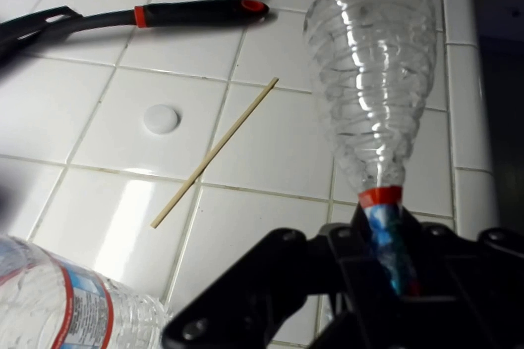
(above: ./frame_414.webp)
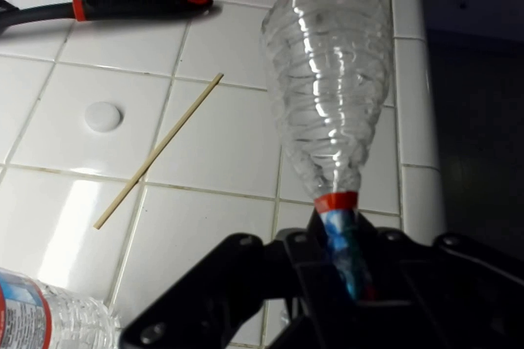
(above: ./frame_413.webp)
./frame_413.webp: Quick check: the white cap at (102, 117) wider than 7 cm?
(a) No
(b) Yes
a

